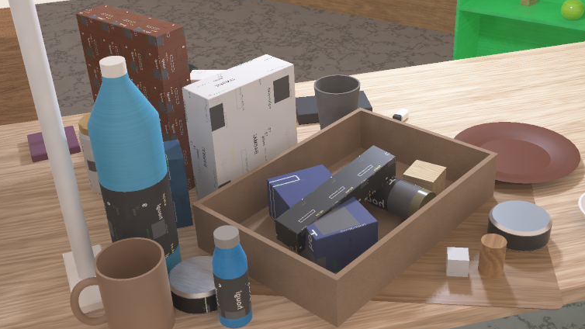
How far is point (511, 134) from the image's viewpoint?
4.201 feet

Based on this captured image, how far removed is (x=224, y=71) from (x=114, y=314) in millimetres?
405

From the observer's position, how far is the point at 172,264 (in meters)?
0.98

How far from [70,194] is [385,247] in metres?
0.40

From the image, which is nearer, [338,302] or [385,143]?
[338,302]

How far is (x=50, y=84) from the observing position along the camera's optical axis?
840 millimetres

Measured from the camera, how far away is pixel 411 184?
42.19 inches

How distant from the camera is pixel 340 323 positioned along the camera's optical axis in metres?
0.90

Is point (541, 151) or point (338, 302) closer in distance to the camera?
point (338, 302)

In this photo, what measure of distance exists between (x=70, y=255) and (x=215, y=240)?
285 mm

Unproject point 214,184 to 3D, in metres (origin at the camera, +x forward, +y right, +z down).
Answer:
(1.086, -0.117, 0.030)

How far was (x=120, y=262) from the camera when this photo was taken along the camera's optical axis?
35.82 inches

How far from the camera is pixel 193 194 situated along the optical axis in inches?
46.34

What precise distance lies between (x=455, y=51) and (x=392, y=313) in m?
1.61

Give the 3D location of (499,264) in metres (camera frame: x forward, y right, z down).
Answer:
(0.954, 0.270, 0.131)

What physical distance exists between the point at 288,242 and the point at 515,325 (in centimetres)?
143.1

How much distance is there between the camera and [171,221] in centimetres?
96.3

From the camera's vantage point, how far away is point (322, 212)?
3.232 ft

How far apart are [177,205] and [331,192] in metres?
0.23

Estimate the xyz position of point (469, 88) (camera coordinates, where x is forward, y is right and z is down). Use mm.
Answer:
(1473, 357, -154)
